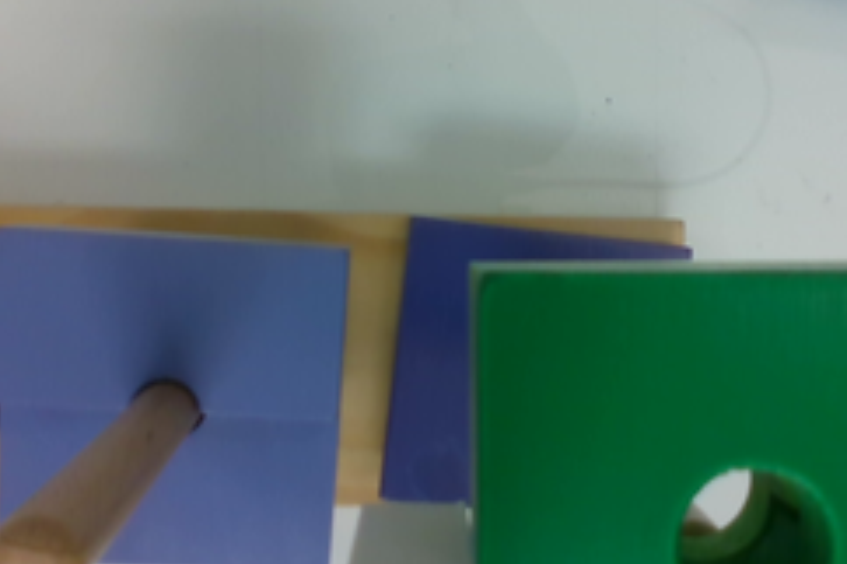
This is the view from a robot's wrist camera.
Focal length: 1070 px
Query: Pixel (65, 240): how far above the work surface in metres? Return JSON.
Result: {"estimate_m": 0.091}
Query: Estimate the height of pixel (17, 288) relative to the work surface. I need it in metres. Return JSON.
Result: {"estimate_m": 0.091}
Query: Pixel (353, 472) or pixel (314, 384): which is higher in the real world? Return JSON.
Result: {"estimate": "pixel (314, 384)"}
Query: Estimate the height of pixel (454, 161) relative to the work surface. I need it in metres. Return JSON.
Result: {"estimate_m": 0.000}
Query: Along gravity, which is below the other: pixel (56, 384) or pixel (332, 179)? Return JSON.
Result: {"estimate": "pixel (332, 179)"}
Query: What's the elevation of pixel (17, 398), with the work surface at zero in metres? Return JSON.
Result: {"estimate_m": 0.092}
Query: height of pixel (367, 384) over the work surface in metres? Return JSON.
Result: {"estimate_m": 0.020}
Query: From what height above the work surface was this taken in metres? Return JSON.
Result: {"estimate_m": 0.333}
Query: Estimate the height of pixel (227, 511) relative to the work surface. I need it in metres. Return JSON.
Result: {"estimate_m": 0.085}
